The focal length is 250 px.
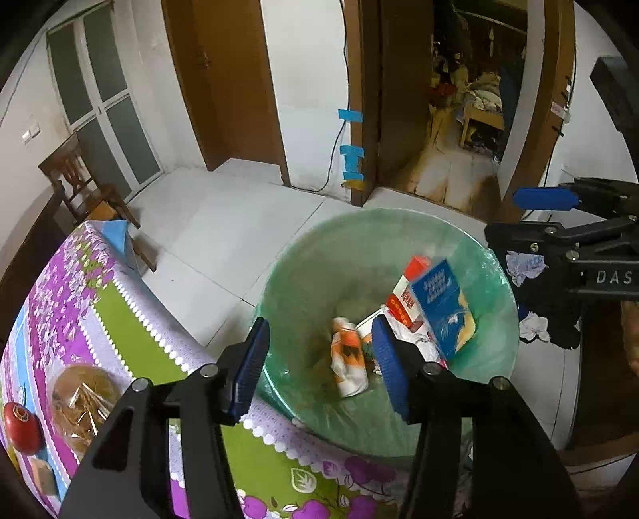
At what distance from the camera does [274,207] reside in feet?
4.760

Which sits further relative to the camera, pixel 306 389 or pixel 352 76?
pixel 352 76

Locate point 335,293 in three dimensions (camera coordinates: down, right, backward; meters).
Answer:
(0.037, 0.018, -0.315)

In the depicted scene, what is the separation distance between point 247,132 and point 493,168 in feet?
6.996

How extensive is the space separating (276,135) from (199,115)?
0.827 metres

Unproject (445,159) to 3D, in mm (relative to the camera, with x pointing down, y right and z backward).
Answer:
(-879, 1042, -1739)

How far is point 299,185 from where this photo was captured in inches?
59.78

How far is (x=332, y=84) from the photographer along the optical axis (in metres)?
0.896

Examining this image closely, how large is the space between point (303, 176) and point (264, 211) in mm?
320

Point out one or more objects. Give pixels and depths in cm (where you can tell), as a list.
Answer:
- open doorway (459, 120): 189.5 cm
- wrapped bun (80, 395)
- green-lined trash bin (304, 280): 26.0 cm
- blue box (443, 310): 23.3 cm
- red apple (22, 427)

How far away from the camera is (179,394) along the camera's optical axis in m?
0.063

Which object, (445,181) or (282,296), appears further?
(445,181)

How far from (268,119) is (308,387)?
1708 mm

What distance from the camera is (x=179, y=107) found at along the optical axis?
1.406 m

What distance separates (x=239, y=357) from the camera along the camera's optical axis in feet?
0.273

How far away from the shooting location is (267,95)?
3.548ft

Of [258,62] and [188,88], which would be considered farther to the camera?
[188,88]

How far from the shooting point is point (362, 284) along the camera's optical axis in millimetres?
330
